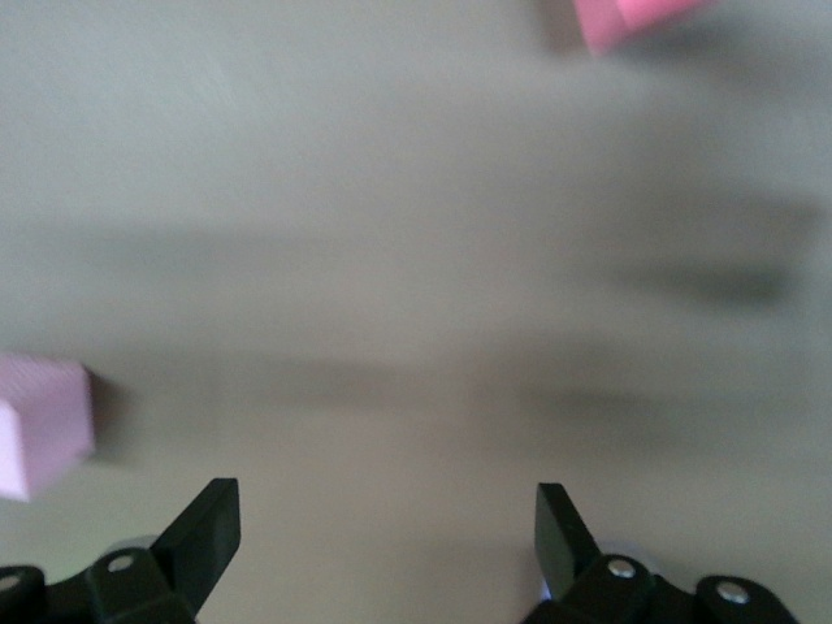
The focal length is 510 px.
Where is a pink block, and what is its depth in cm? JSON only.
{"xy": [39, 423], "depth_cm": 30.6}
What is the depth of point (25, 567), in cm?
10.3
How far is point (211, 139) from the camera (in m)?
0.295
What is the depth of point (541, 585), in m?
0.367
